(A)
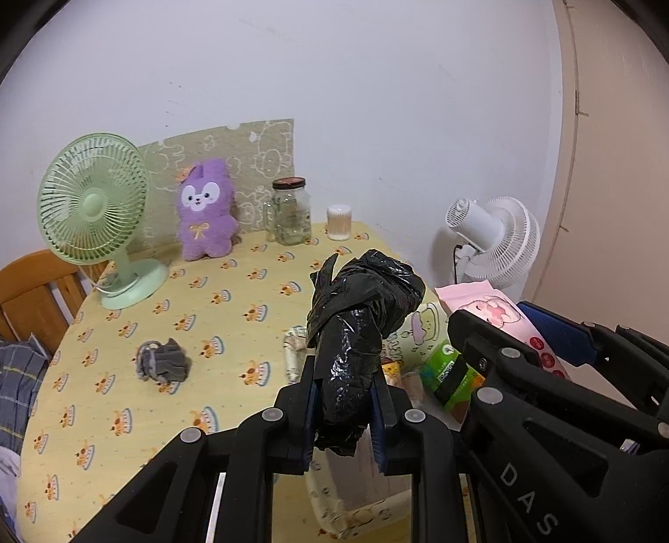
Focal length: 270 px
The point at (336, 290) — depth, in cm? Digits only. 11.1
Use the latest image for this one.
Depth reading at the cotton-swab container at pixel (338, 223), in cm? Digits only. 59.3
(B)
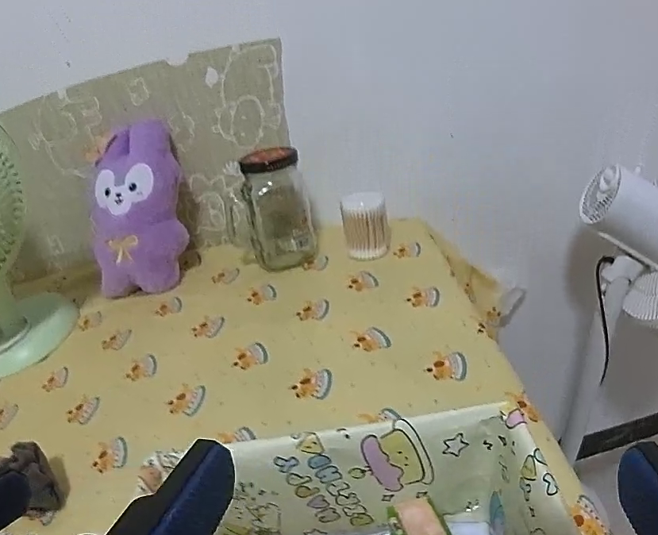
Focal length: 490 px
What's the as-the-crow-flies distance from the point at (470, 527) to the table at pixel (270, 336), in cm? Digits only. 28.7
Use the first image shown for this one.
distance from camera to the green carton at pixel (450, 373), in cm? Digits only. 22.8
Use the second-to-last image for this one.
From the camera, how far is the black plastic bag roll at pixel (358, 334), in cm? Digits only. 9.2
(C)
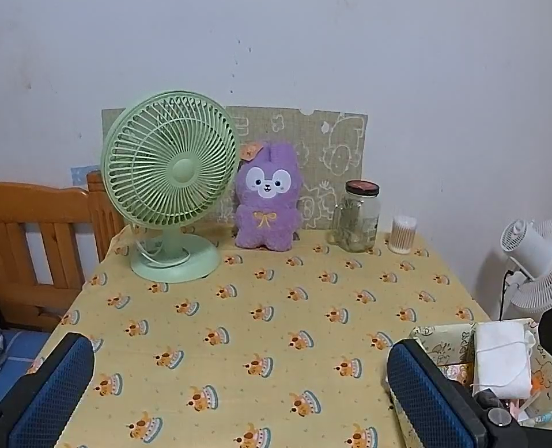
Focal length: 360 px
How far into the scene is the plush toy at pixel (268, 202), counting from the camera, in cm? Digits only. 70.4
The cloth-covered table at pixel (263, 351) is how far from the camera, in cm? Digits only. 45.1
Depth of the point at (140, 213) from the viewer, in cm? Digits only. 50.0
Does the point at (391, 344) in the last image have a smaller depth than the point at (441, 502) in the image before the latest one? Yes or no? No
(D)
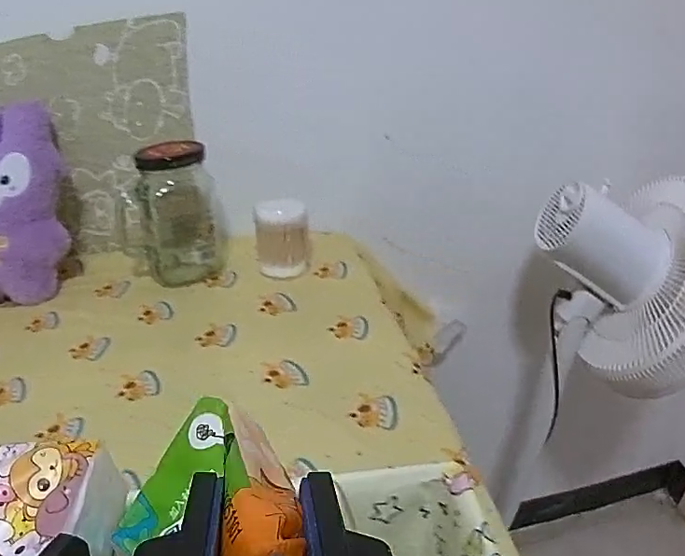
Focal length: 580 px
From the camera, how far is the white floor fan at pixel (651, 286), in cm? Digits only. 61.3
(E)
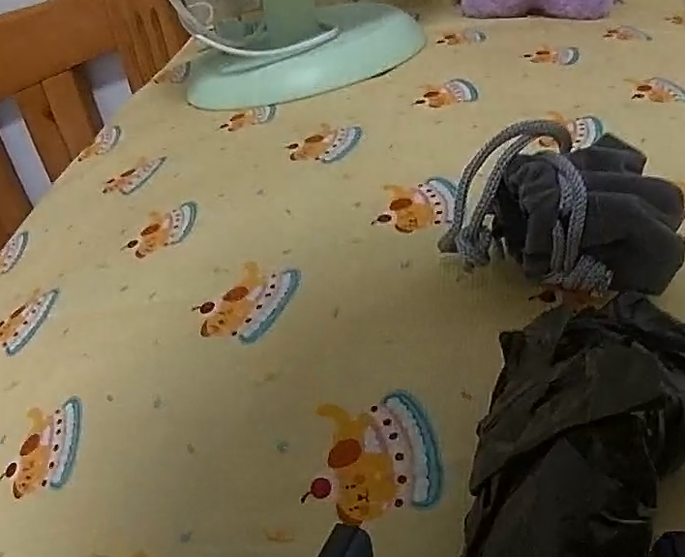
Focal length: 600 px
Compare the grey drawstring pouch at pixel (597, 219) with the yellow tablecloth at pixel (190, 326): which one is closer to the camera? grey drawstring pouch
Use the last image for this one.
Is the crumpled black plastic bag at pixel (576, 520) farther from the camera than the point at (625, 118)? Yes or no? No
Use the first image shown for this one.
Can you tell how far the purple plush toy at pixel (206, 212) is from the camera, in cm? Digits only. 50.9
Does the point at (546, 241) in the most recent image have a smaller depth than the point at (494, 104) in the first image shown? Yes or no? Yes
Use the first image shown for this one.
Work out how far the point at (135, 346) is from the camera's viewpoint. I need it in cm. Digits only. 31.3
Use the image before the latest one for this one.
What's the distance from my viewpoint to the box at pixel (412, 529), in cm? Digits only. 23.8
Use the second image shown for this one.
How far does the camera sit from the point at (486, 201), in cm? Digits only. 71.8
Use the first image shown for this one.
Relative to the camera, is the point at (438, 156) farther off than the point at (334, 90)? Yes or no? Yes
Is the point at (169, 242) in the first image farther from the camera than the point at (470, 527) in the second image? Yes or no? Yes
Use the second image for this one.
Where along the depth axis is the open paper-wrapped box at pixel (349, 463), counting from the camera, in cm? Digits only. 23.1
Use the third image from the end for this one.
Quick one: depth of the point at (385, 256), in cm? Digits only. 74.0
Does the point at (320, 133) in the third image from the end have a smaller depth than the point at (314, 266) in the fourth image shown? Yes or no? No
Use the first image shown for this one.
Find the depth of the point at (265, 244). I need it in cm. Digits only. 59.3
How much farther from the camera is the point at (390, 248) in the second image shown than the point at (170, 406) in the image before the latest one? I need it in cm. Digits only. 21.0
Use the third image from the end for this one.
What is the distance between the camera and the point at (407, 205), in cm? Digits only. 84.3
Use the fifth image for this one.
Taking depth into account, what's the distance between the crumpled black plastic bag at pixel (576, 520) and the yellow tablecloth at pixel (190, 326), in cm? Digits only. 15.2
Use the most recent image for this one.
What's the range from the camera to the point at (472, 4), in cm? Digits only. 43.4
